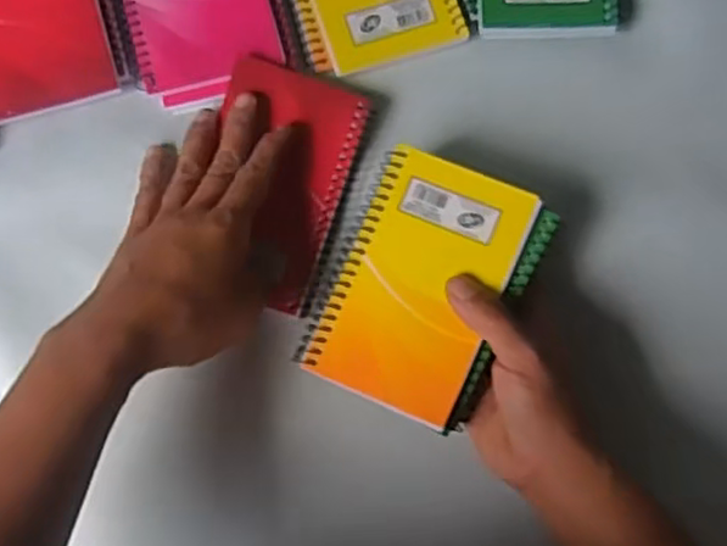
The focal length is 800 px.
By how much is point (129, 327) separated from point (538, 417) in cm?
19.5

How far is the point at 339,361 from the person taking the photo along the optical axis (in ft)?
1.377

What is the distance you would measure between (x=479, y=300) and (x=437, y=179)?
0.228ft

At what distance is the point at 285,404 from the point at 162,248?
0.114 m

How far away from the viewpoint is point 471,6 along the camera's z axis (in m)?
0.473

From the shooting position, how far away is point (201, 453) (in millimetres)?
443

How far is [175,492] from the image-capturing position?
17.24 inches

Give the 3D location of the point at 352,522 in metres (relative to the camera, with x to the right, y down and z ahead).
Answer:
(-0.006, 0.137, 0.440)

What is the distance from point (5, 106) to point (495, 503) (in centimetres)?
34.9

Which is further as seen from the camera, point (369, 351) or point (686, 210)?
point (686, 210)

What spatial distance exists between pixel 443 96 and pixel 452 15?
0.048 m

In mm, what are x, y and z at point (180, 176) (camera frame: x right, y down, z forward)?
(-99, -53, 443)

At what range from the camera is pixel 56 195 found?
462mm

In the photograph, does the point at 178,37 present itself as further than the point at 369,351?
Yes

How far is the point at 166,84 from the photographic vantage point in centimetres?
46.4

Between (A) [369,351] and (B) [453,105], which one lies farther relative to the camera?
(B) [453,105]

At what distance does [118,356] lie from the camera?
0.362 m

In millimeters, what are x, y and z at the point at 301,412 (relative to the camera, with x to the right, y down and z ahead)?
(-34, 78, 449)

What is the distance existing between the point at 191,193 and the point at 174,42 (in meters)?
0.100

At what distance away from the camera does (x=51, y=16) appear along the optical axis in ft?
1.536

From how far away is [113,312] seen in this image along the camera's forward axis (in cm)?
37.2
